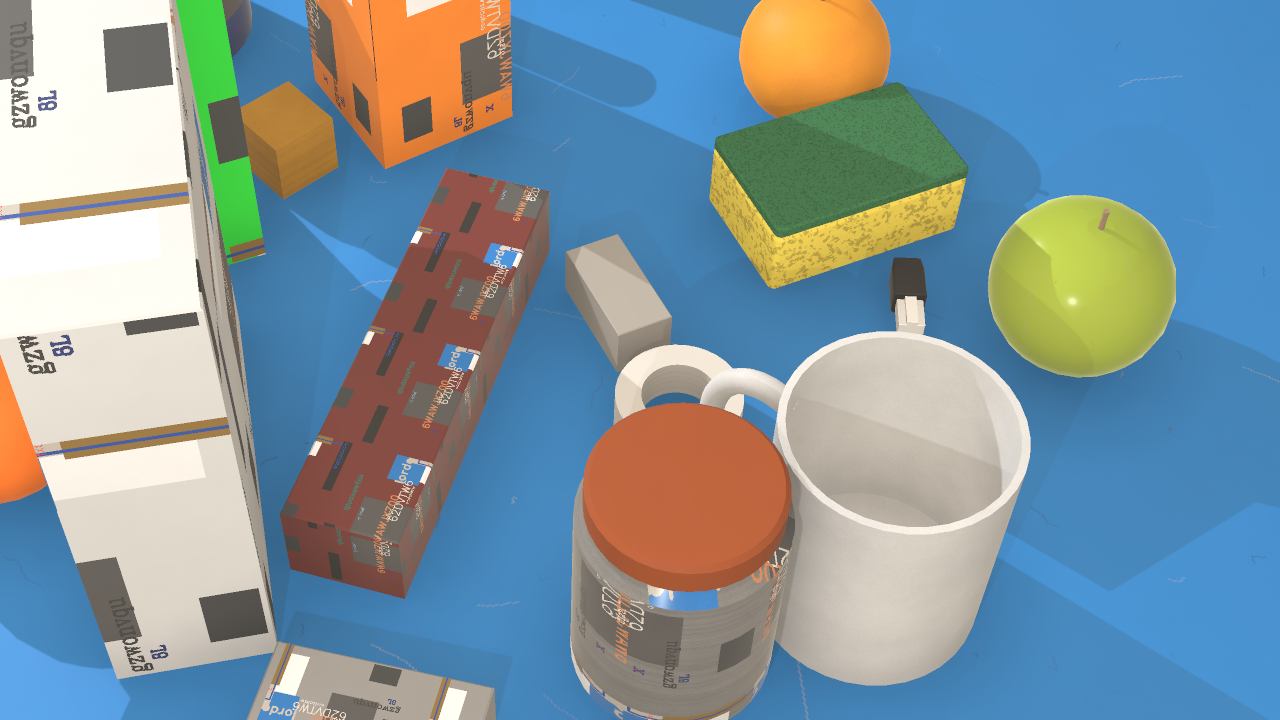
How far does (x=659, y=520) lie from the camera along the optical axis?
2.018 ft

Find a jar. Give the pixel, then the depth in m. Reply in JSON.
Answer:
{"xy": [679, 563], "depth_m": 0.605}

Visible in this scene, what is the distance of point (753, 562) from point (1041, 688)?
162 millimetres

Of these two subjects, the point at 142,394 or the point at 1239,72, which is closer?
the point at 142,394

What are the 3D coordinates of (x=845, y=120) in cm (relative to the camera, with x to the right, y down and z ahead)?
(9.4, -10.9, 84.5)

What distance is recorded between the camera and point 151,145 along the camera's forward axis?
0.59 metres

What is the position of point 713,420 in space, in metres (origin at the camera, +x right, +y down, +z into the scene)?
(0.026, 0.021, 0.642)

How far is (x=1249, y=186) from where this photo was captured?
886 millimetres

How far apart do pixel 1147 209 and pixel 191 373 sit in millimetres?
490

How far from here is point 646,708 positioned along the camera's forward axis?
2.205 feet

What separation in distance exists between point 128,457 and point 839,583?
0.817 ft

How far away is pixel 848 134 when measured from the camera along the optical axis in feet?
2.75

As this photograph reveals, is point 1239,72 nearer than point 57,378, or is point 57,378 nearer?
point 57,378

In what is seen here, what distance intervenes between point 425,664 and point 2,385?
0.19 m

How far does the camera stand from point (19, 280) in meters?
0.55

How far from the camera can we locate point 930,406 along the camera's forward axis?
706 mm

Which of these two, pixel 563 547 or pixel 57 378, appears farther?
pixel 563 547

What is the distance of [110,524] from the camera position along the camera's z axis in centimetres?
62.0
